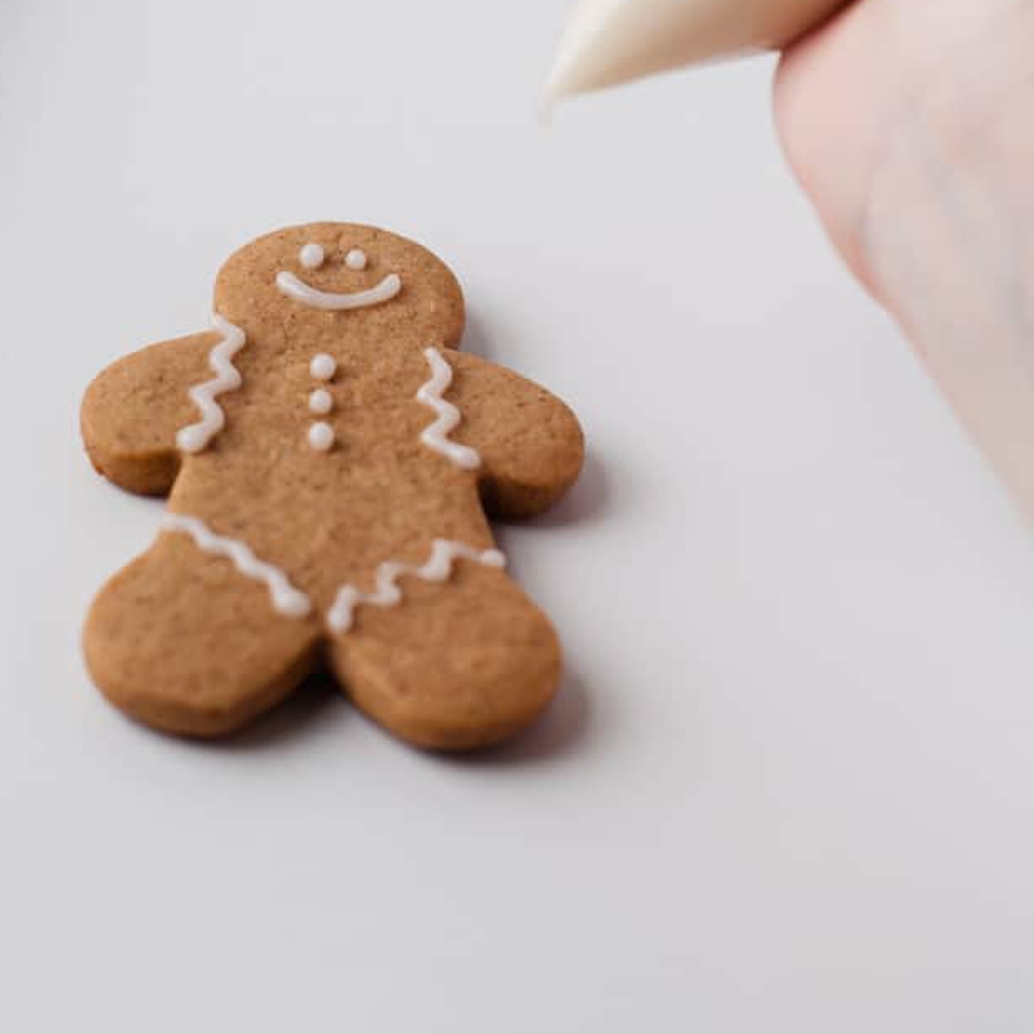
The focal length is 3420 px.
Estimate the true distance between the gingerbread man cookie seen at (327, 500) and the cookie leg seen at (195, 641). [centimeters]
Around 3.4 cm.
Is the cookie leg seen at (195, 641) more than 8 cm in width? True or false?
False.
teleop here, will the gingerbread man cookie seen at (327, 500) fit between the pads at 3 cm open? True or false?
False.
